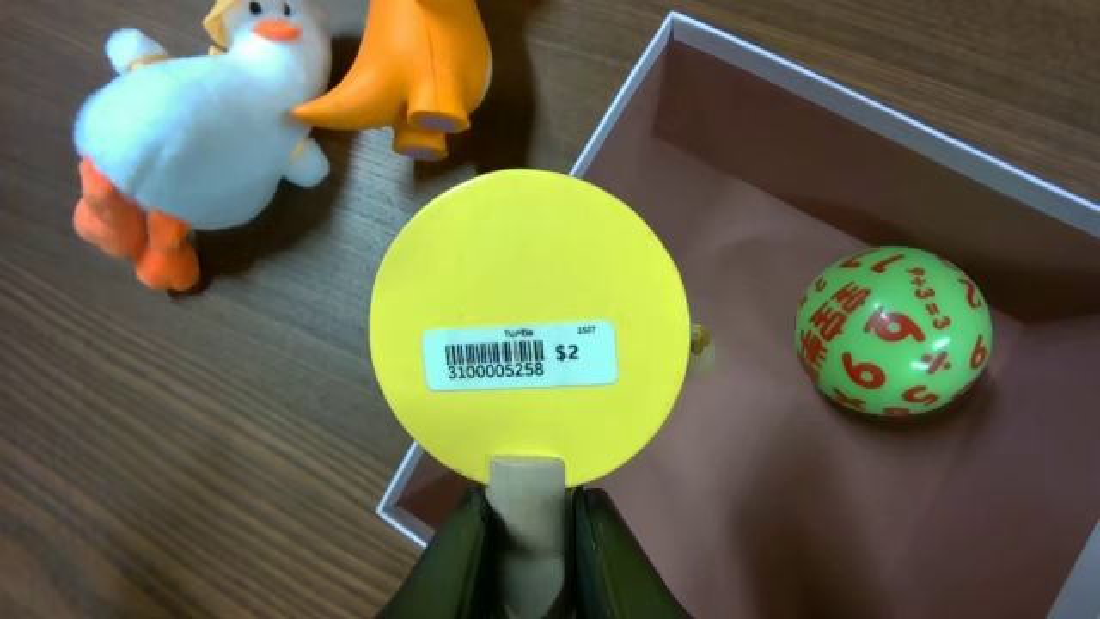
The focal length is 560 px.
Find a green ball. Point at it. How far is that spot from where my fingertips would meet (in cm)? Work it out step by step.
Where the fingertips would meet: at (543, 512), depth ≈ 9.5 cm
Green ball: at (896, 324), depth ≈ 19.0 cm
Forward = object depth - fingertip depth = 19.0 - 9.5 = 9.5 cm
Right of the fingertips ≈ 12.1 cm
Down from the fingertips ≈ -2.9 cm
Straight-line distance = √(forward² + right² + down²) = √(9.5² + 12.1² + (-2.9)²) = 15.7 cm
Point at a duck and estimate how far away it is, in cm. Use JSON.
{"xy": [193, 140], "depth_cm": 23.0}
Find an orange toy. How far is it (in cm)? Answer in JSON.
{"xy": [415, 85], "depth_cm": 23.1}
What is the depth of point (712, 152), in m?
0.255
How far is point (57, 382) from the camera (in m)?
0.293
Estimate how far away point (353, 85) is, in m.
0.233
